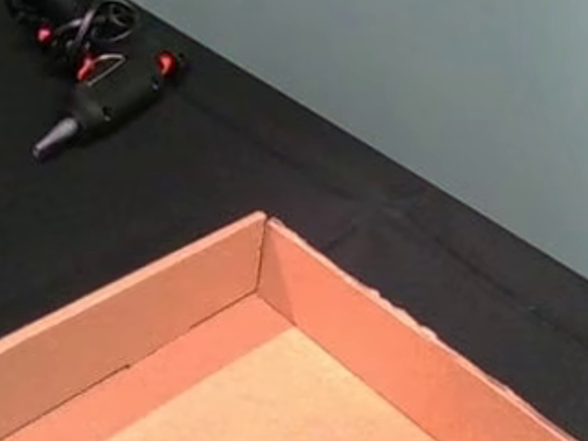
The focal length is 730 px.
Question: distance from camera to pixel <225, 338>, in metres?
Answer: 0.280 m

Question: What is the distance between the camera and pixel <279, 130>, in metres?
Answer: 0.406 m

Question: how far is pixel <325, 266> from pixel <279, 130> in real life
Use metres.
Answer: 0.156 m

Question: Where along the depth axis is pixel <325, 266>, counting from the camera, in metres?
Answer: 0.267 m

